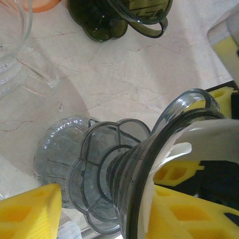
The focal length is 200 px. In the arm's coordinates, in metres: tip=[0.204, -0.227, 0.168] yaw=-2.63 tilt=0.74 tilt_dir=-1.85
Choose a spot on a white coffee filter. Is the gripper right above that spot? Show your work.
White coffee filter: pixel (206, 142)
Where the gripper would land: (100, 194)
Gap right in the picture ≈ 0.049 m
Gap up in the picture ≈ 0.024 m
Picture right, in the arm's axes = (cos(yaw), sin(yaw)) = (cos(-2.63), sin(-2.63)) = (-0.872, -0.490)
Picture up, in the arm's axes = (-sin(yaw), cos(yaw)) = (0.490, -0.872)
Move = gap right × picture right + gap up × picture up = 0.049 × (-0.872, -0.490) + 0.024 × (0.490, -0.872) = (-0.031, -0.045) m
New position = tip + move = (0.204, -0.227) + (-0.031, -0.045) = (0.173, -0.272) m
Length of the move = √((-0.031)² + (-0.045)²) = 0.055 m
Lined up (within 0.02 m)? 0.055 ≥ 0.02, so no
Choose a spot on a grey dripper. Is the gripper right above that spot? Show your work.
Grey dripper: pixel (106, 174)
Where the gripper would land: (100, 194)
Gap right in the picture ≈ 0.036 m
Gap up in the picture ≈ -0.003 m
Picture right, in the arm's axes = (cos(yaw), sin(yaw)) = (cos(-2.63), sin(-2.63)) = (-0.872, -0.490)
Picture up, in the arm's axes = (-sin(yaw), cos(yaw)) = (0.490, -0.872)
Move = gap right × picture right + gap up × picture up = 0.036 × (-0.872, -0.490) + (-0.003) × (0.490, -0.872) = (-0.033, -0.015) m
New position = tip + move = (0.204, -0.227) + (-0.033, -0.015) = (0.171, -0.242) m
Length of the move = √((-0.033)² + (-0.015)²) = 0.036 m
Lined up (within 0.02 m)? 0.036 ≥ 0.02, so no
